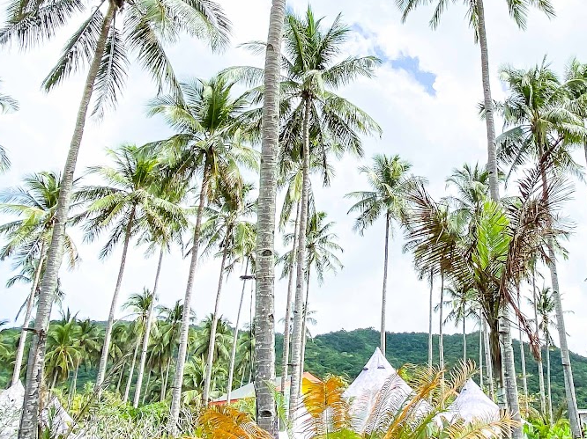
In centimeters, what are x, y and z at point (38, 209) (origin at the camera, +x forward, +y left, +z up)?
(2769, 990, 62)

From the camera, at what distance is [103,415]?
70.3ft

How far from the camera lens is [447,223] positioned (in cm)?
1013

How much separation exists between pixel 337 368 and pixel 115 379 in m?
23.9

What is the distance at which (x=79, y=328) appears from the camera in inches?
2105

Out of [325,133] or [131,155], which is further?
[131,155]

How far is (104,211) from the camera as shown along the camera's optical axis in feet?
86.2

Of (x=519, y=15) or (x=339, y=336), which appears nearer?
(x=519, y=15)

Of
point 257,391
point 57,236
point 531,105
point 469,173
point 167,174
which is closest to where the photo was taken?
point 257,391

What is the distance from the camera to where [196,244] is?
21795 millimetres

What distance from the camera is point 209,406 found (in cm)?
608

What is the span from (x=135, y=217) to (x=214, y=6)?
12.9 metres

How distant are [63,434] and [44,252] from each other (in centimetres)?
1419

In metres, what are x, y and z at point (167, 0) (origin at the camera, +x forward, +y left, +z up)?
(14.86, 2.79, 5.29)

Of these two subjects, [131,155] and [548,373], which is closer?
[131,155]

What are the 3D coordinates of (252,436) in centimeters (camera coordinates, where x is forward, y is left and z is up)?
(576, 27, -190)

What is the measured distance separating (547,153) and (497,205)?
5.69ft

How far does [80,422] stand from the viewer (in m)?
20.0

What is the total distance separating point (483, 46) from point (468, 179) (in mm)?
13835

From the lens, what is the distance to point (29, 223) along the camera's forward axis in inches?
1120

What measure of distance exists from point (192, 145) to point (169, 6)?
283 inches

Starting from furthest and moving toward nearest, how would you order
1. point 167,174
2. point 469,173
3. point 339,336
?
point 339,336
point 469,173
point 167,174

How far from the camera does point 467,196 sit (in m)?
27.9
